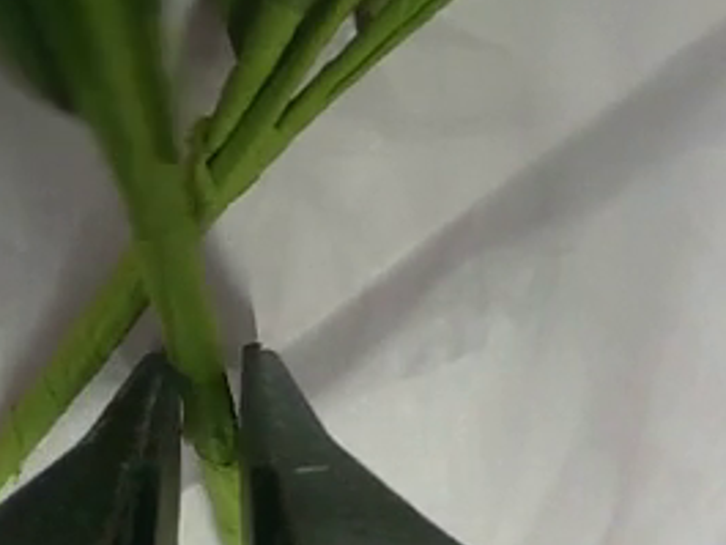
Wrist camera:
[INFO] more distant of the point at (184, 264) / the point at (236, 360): the point at (236, 360)
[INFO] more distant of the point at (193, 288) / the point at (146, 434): the point at (193, 288)
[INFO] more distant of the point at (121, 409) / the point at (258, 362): the point at (258, 362)
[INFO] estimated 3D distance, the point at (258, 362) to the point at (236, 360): 1.2 centimeters
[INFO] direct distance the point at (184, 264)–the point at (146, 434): 2.6 centimeters
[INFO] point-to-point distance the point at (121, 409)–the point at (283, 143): 3.6 centimeters
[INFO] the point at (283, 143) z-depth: 12.6 centimeters
